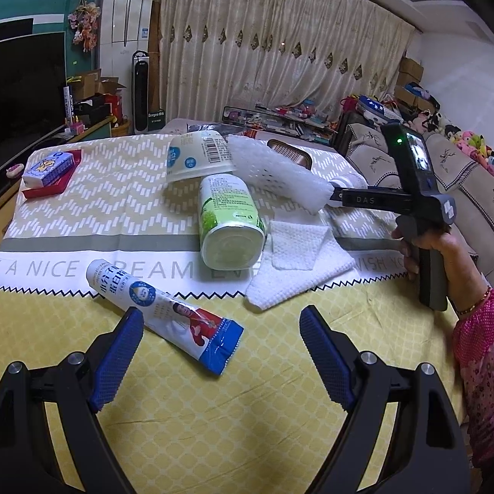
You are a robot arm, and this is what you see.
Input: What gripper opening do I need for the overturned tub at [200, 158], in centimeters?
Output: I'd say 7.1 centimeters.
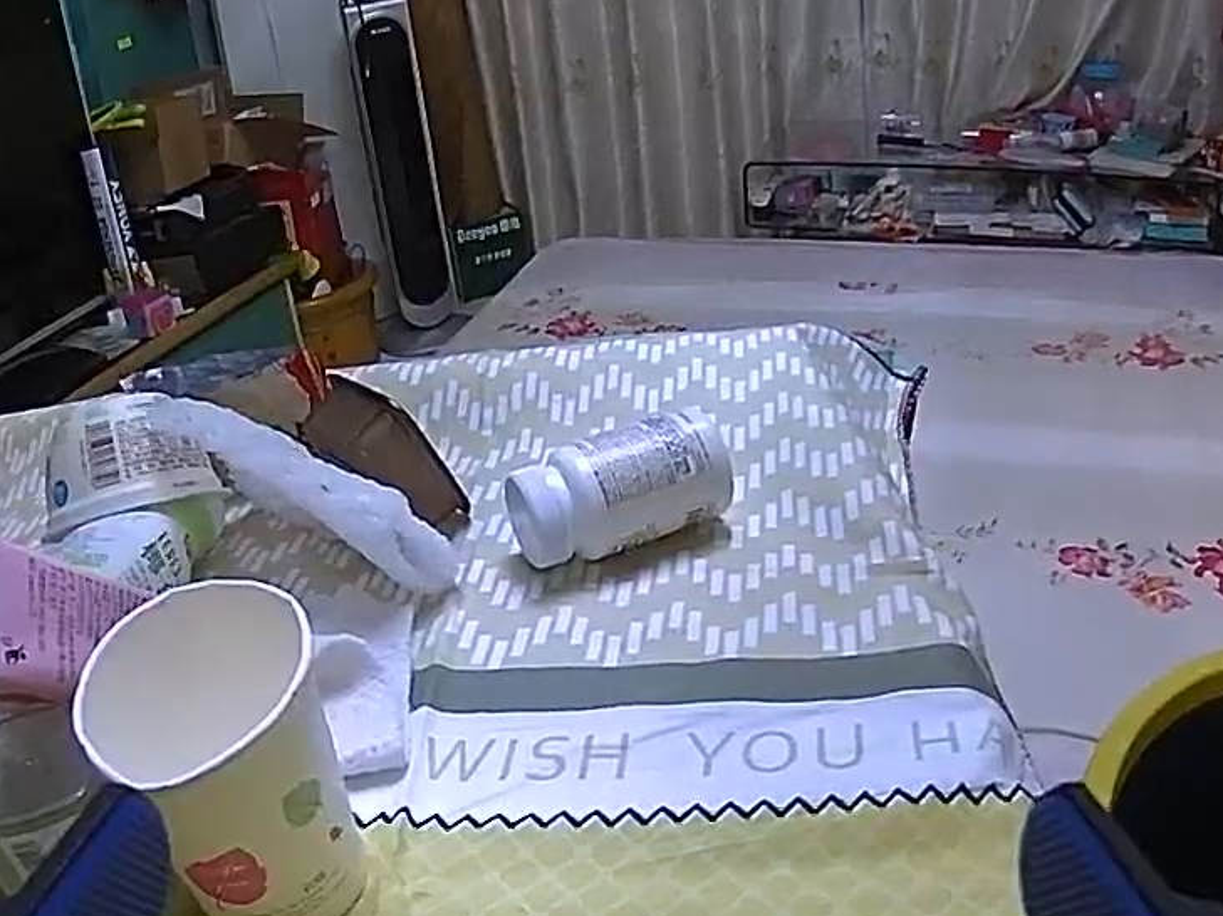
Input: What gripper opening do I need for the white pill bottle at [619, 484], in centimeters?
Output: I'd say 4.7 centimeters.
